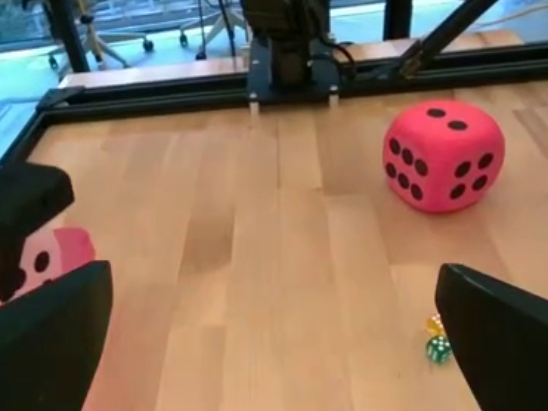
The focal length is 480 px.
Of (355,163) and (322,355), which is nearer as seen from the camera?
(322,355)

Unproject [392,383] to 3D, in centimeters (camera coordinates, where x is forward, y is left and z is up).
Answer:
(30.5, -7.2, -11.0)

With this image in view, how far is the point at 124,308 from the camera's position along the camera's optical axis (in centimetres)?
36.2

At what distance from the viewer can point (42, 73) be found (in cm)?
241.2

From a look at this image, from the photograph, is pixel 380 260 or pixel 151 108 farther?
pixel 151 108

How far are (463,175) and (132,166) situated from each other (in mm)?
323

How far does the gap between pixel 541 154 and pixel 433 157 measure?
0.15 meters

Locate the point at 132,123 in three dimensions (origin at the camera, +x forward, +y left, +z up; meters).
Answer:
(0.576, 0.176, 0.101)

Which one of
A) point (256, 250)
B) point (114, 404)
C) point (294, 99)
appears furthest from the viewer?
point (294, 99)

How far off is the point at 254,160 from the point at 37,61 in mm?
2572

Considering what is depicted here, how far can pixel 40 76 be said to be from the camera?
2401mm

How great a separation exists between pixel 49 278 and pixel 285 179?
0.767 ft

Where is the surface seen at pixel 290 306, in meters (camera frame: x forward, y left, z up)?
(0.354, -0.011, -0.074)

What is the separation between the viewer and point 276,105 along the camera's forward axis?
1.864 ft

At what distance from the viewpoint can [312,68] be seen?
1.924ft

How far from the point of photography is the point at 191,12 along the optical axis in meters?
2.62

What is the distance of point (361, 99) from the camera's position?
559mm

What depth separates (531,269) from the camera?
36.4 centimetres

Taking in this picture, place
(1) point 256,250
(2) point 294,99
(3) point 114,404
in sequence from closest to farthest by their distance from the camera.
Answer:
(3) point 114,404, (1) point 256,250, (2) point 294,99

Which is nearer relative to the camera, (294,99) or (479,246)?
(479,246)

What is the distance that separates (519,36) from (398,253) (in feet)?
1.42

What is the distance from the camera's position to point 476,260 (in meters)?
0.37

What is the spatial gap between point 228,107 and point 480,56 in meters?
0.31
